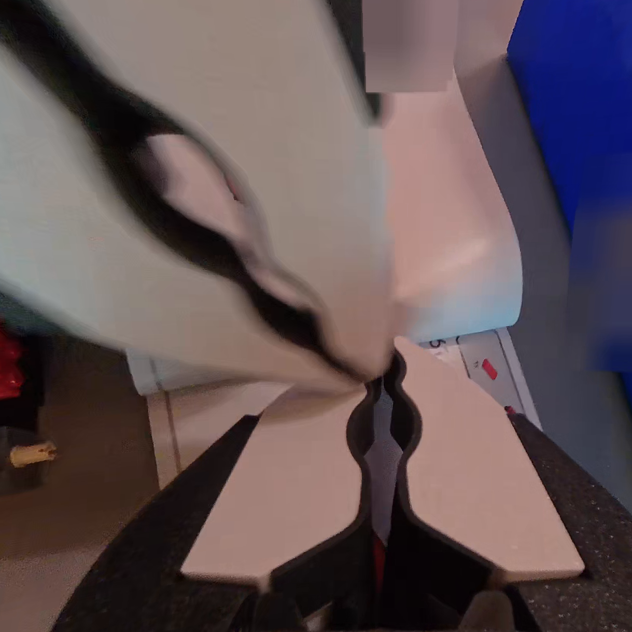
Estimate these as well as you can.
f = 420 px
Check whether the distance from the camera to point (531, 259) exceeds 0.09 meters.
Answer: yes
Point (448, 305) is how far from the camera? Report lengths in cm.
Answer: I'd say 14 centimeters.
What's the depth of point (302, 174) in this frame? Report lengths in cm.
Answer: It's 7 centimeters away.
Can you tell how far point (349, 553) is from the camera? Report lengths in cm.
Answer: It's about 6 centimeters away.
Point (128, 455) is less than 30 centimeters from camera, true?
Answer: yes
